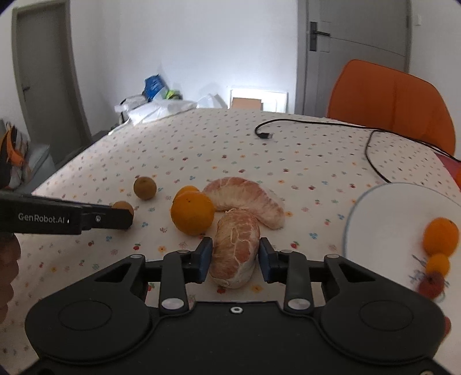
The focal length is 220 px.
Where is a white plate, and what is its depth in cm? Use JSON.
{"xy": [383, 230], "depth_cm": 15.7}
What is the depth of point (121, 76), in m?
1.814
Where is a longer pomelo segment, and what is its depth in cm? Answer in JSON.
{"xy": [245, 201], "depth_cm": 20.3}
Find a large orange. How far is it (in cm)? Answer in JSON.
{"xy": [192, 212], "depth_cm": 16.9}
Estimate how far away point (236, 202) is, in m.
0.204
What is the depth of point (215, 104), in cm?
155.8
